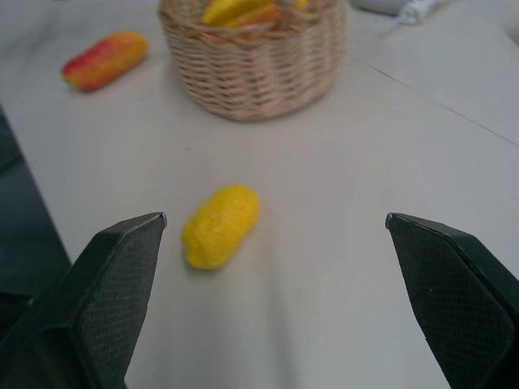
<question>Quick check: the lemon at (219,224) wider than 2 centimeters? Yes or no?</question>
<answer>Yes</answer>
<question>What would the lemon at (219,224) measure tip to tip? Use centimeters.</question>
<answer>About 8 centimeters.</answer>
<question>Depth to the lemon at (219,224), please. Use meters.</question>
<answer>Its depth is about 0.24 meters.</answer>
